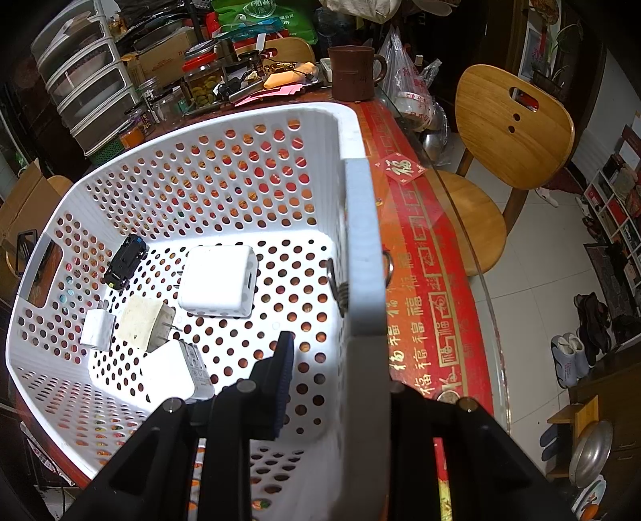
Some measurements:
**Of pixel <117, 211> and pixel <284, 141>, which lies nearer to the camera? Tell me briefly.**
Going with pixel <284, 141>.

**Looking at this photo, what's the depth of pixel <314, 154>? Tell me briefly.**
16.5 centimetres, roughly.

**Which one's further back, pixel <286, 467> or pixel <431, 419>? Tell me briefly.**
It would be pixel <286, 467>.

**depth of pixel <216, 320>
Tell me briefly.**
Somewhere near 18.8 centimetres.

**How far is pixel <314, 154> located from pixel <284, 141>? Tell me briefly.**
Just about 2.4 centimetres.

